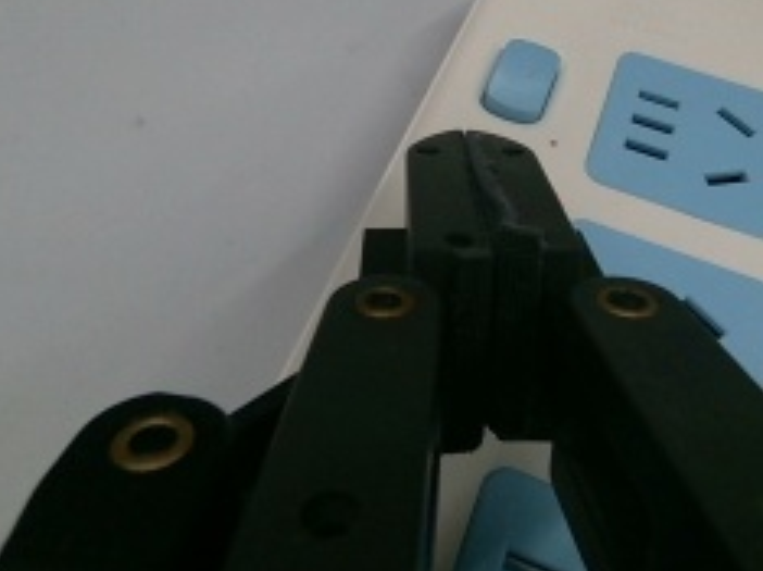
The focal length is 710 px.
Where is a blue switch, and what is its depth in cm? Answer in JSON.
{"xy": [523, 79], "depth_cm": 13.4}
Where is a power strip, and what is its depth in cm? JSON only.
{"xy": [630, 63], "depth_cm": 13.9}
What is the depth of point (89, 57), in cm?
17.4
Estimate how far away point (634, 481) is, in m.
0.06
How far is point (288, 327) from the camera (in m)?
0.14
